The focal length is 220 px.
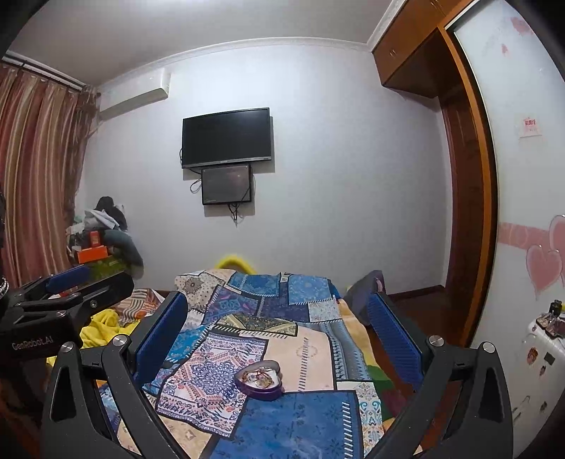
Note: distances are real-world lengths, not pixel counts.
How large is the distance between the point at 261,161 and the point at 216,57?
3.912 feet

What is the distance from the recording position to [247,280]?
43.25 inches

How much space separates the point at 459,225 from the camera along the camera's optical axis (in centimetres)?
148.4

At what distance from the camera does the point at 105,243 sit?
140.5 centimetres

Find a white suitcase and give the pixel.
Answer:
(540, 360)

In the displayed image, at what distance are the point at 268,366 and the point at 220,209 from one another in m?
1.44

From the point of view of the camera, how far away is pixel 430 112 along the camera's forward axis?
60.20 inches

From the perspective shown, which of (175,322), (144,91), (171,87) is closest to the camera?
(175,322)

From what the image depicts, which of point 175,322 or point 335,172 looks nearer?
point 175,322

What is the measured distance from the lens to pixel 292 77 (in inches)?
60.35

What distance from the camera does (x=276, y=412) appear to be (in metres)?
0.30

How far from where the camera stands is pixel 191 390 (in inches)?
12.51

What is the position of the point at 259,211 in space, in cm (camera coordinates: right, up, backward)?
(-12.2, 17.4, -170.0)

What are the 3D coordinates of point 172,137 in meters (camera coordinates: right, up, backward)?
(-0.894, 0.839, -1.622)

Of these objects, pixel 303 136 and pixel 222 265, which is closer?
pixel 303 136

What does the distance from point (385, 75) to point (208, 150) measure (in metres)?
1.71

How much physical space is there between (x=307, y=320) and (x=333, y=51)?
2220mm

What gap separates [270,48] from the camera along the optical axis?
1.49 meters
